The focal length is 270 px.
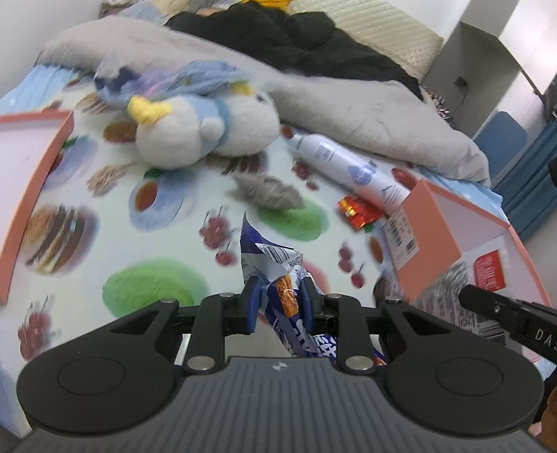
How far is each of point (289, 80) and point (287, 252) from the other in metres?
0.488

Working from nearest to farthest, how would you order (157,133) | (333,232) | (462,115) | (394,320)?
(394,320), (157,133), (333,232), (462,115)

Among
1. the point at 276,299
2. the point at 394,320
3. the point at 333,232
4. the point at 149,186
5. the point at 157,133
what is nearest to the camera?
the point at 394,320

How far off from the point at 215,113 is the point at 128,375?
337mm

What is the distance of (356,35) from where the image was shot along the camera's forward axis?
4.746 ft

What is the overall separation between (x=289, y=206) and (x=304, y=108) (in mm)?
271

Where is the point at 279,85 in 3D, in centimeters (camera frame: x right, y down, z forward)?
(0.1, -28.5, 49.2)

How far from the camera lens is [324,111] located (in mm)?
524

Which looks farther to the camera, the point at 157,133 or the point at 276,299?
the point at 157,133

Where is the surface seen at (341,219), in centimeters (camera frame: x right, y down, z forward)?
(10.0, -1.1, 41.7)

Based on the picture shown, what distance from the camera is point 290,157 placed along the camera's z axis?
0.477 meters

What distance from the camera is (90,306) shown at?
0.665ft

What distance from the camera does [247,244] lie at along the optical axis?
15.8cm

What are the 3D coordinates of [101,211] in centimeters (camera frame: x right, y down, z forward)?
(-21.2, -1.7, 27.1)

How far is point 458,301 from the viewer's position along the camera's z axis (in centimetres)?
17.2

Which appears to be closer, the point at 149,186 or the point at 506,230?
the point at 149,186

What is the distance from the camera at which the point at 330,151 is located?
1.448ft

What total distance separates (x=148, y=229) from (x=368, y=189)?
349mm

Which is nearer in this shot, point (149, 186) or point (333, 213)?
point (149, 186)

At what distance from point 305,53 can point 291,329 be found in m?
0.654

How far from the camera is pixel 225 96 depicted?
0.353 meters

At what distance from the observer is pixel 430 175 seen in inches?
26.19

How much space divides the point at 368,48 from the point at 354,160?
2.308 ft
